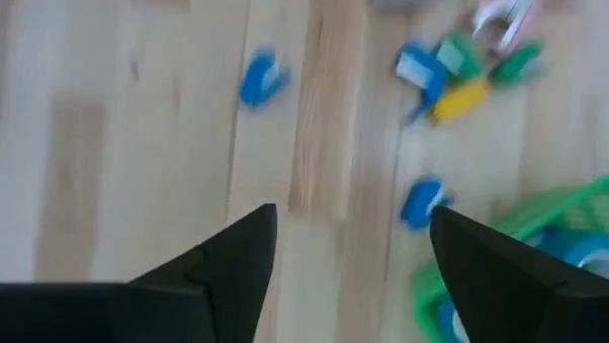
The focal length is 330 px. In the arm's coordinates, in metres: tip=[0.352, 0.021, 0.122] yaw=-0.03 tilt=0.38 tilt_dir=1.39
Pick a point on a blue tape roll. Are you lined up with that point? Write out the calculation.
Blue tape roll: pixel (599, 253)
Spot straight below the gripper: (327, 190)
Gap right in the picture: about 0.166 m
Gap up in the picture: about -0.035 m
Picture right, in the arm's axes = (cos(yaw), sin(yaw)) = (cos(-0.03), sin(-0.03)) = (1.000, -0.030)
Picture up, in the arm's axes = (-sin(yaw), cos(yaw)) = (0.030, 1.000)
Move = gap right * picture right + gap up * picture up = 0.166 * (1.000, -0.030) + (-0.035) * (0.030, 1.000) = (0.165, -0.040) m
Goal = tip + move = (0.352, 0.021) + (0.165, -0.040) = (0.517, -0.019) m
Distance to move = sqrt(0.165^2 + (-0.040)^2) = 0.170 m
Lined up (within 0.02 m)? 0.170 >= 0.02, so no
